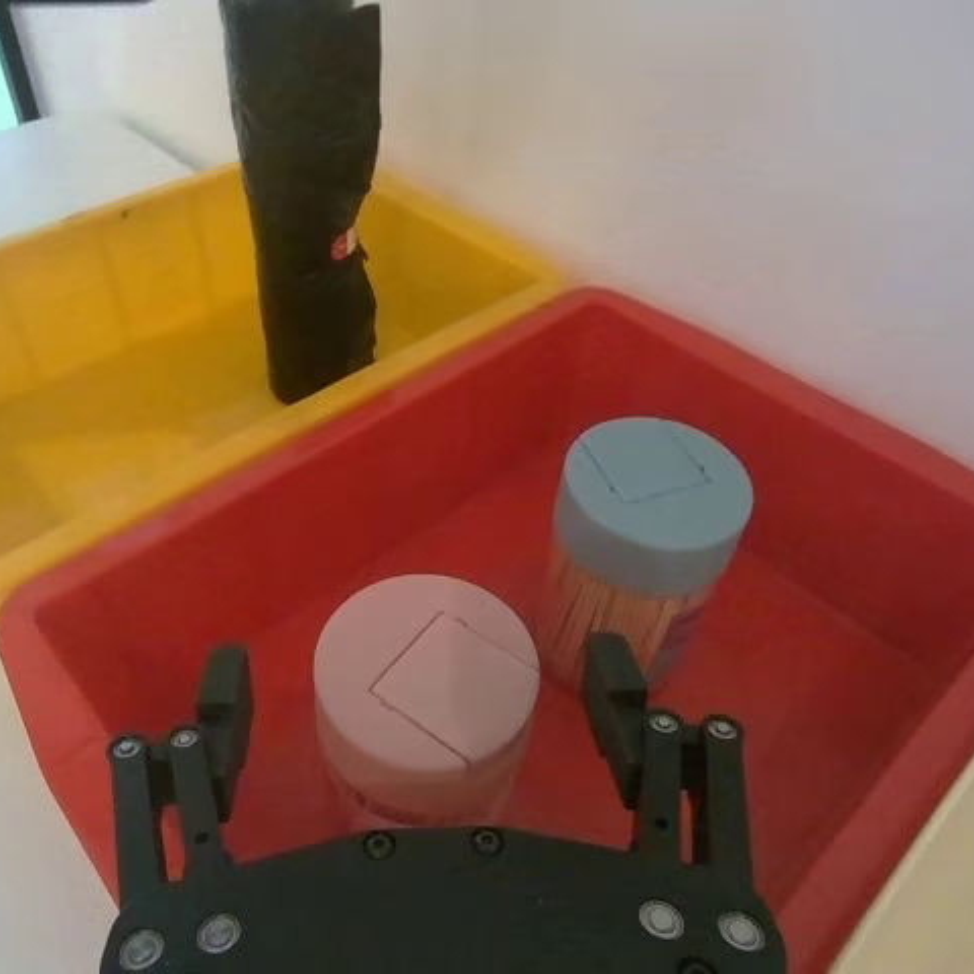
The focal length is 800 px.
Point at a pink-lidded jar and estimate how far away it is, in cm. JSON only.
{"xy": [425, 692], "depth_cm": 16.9}
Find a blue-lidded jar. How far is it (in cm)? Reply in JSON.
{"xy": [654, 518], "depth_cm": 20.4}
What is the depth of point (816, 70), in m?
0.232
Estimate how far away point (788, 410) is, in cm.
25.8
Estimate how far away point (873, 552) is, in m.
0.257
